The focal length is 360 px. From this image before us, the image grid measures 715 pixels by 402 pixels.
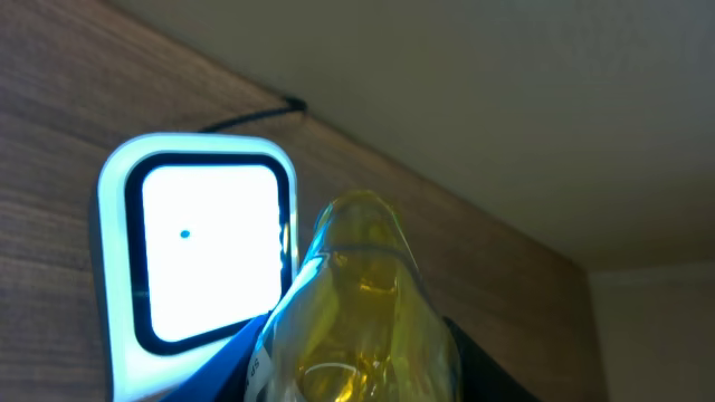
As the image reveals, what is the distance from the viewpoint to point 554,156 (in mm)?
354

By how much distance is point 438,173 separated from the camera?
0.407 m

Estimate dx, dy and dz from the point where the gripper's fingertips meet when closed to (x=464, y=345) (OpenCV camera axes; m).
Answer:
(0.023, -0.005, -0.021)

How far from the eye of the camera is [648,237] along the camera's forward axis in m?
0.515

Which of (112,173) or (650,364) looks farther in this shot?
(650,364)

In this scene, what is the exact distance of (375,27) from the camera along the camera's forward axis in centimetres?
23.6

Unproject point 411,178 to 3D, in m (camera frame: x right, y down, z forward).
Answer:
(0.064, -0.025, 0.403)

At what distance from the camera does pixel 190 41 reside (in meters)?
0.261

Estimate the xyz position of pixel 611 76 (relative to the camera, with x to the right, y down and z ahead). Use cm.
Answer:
(18.3, -8.8, 25.5)

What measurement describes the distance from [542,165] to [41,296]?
0.407m

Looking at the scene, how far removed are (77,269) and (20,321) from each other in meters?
0.031

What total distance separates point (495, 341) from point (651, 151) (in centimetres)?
25.7

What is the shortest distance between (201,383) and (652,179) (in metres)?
0.463

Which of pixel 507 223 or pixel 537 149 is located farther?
pixel 507 223

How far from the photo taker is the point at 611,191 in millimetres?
407

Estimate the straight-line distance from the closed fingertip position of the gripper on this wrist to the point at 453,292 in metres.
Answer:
0.329

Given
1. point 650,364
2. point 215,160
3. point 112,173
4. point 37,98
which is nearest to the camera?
point 112,173

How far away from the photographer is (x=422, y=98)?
295mm

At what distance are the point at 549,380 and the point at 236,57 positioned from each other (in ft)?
1.792

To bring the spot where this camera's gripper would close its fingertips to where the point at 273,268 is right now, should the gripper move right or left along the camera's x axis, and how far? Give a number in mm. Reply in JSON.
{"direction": "left", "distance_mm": 40}

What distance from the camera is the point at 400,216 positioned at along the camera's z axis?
14.46 inches

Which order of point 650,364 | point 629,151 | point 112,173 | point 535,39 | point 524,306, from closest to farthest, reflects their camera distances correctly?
point 112,173 < point 535,39 < point 629,151 < point 524,306 < point 650,364

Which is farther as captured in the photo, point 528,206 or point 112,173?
point 528,206

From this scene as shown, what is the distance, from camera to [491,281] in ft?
1.498

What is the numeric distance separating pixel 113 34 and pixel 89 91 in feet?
0.150

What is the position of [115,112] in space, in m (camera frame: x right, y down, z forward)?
(-0.147, -0.054, 0.221)

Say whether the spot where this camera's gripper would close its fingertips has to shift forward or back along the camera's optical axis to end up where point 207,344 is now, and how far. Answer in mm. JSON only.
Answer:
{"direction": "forward", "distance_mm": 68}
